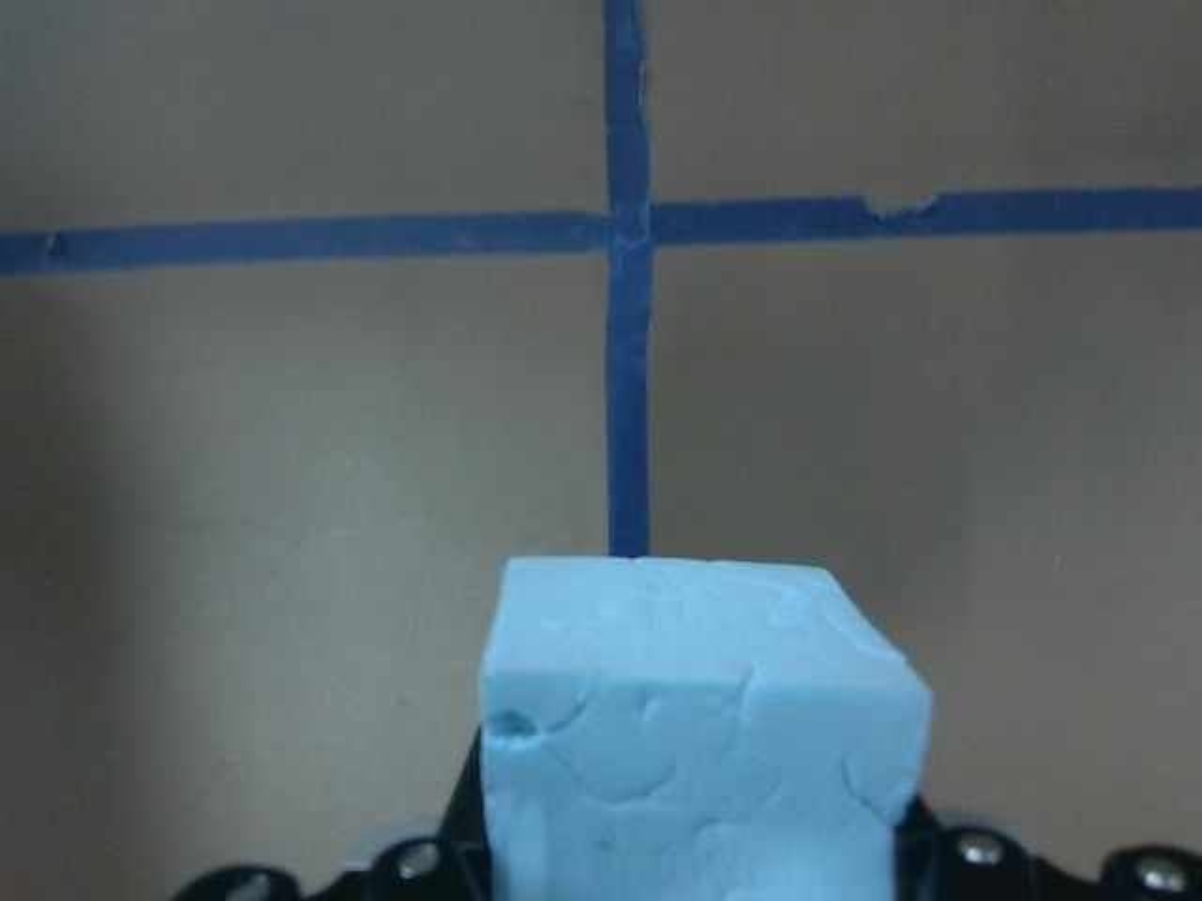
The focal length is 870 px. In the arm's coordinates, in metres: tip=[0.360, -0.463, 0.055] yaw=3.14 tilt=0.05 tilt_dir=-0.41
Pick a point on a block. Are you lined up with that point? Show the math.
Block: at (707, 731)
Where the gripper would land: (669, 764)
Error right in the picture ≈ 0.005 m
Error up in the picture ≈ 0.024 m
Picture right, in the arm's axes = (cos(yaw), sin(yaw)) = (cos(3.14), sin(3.14)) = (-1.000, 0.002)
Picture up, in the arm's axes = (-sin(yaw), cos(yaw)) = (-0.002, -1.000)
Move = error right · picture right + error up · picture up = 0.005 · (-1.000, 0.002) + 0.024 · (-0.002, -1.000) = (-0.005, -0.024) m
New position = tip + move = (0.360, -0.463) + (-0.005, -0.024) = (0.355, -0.487) m
Distance to move = √((-0.005)² + (-0.024)²) = 0.025 m
Lined up (within 0.02 m)? 0.025 ≥ 0.02, so no
